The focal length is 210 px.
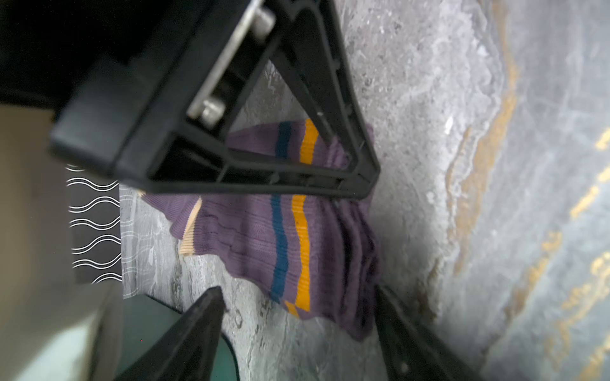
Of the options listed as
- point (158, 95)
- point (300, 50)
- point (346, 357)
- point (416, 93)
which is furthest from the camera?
point (346, 357)

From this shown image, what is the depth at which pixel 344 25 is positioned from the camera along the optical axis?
4.12 inches

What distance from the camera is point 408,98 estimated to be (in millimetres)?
87

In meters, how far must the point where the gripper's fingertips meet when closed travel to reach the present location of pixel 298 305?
0.024

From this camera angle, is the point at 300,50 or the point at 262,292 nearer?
the point at 300,50

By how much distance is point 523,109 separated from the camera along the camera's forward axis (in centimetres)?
6.6

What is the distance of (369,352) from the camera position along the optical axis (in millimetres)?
101

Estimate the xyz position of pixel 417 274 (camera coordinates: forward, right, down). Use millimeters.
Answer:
(86, 48, 36)

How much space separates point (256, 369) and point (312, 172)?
0.166 metres

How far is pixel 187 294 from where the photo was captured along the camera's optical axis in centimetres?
23.9

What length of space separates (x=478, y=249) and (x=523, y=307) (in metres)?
0.018

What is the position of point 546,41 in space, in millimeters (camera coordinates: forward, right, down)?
(62, 73, -37)

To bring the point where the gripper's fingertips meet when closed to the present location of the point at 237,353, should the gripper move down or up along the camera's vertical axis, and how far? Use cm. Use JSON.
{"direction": "down", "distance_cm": 8.3}

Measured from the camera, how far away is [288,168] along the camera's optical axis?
0.062 metres

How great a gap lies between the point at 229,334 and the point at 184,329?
139 mm

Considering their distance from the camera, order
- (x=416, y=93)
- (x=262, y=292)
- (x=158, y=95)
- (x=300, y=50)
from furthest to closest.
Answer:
(x=262, y=292)
(x=416, y=93)
(x=300, y=50)
(x=158, y=95)

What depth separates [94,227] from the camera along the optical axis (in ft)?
1.539

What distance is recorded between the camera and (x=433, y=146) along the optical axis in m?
0.082

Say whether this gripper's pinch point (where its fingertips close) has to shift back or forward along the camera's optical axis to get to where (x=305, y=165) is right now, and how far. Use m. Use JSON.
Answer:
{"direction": "back", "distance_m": 0.026}

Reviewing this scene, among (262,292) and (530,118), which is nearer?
(530,118)

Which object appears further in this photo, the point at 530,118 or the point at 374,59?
the point at 374,59

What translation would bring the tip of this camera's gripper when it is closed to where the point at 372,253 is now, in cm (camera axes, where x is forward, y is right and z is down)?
(0.1, 3.3, -2.0)

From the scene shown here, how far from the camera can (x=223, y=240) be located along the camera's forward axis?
16.3 centimetres

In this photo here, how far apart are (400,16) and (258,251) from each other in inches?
5.35

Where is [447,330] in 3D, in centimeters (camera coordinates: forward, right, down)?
(8.0, 5.6, 5.4)

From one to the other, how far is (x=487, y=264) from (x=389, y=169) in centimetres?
4.4

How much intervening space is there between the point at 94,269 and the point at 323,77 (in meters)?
0.650
